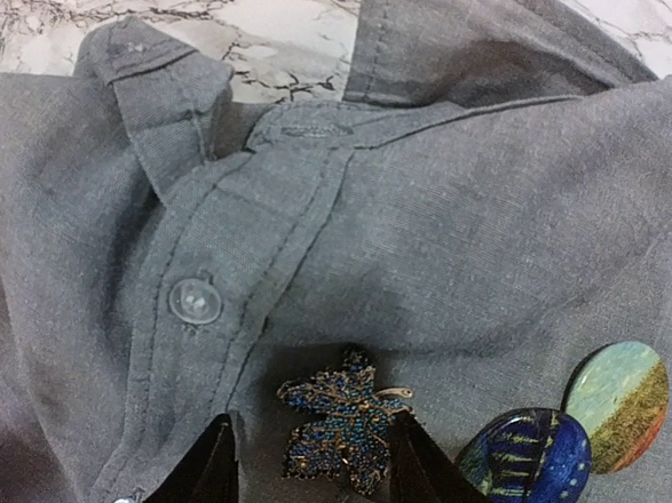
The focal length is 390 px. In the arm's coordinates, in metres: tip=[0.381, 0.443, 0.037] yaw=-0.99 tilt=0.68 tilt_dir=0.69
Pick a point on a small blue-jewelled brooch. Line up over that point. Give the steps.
Small blue-jewelled brooch: pixel (347, 440)
Where the gripper would land: (312, 431)
Offset right in the picture ≈ 0.009 m
Offset up in the picture ≈ -0.002 m
Picture right, in the arm's axes = (cos(yaw), sin(yaw)) = (cos(-0.99), sin(-0.99)) = (0.549, -0.836)
Picture up, in the arm's axes = (-sin(yaw), cos(yaw)) = (0.836, 0.549)
Move = offset right × picture right + offset up × picture up = 0.009 × (0.549, -0.836) + (-0.002) × (0.836, 0.549) = (0.003, -0.009) m
New position = tip + move = (0.381, 0.443) + (0.003, -0.009) = (0.384, 0.434) m
Length of the move = √(0.003² + (-0.009)²) = 0.009 m
Already lined up (within 0.02 m)? 0.009 < 0.02, so yes
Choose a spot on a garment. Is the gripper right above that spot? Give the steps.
Garment: pixel (459, 220)
Where the gripper would land: (312, 431)
Offset right in the picture ≈ 0.039 m
Offset up in the picture ≈ 0.052 m
Picture right, in the arm's axes = (cos(yaw), sin(yaw)) = (cos(-0.99), sin(-0.99)) = (0.549, -0.836)
Picture up, in the arm's axes = (-sin(yaw), cos(yaw)) = (0.836, 0.549)
Move = offset right × picture right + offset up × picture up = 0.039 × (0.549, -0.836) + 0.052 × (0.836, 0.549) = (0.065, -0.004) m
New position = tip + move = (0.381, 0.443) + (0.065, -0.004) = (0.446, 0.439) m
Length of the move = √(0.065² + (-0.004)²) = 0.065 m
Lined up (within 0.02 m)? 0.065 ≥ 0.02, so no
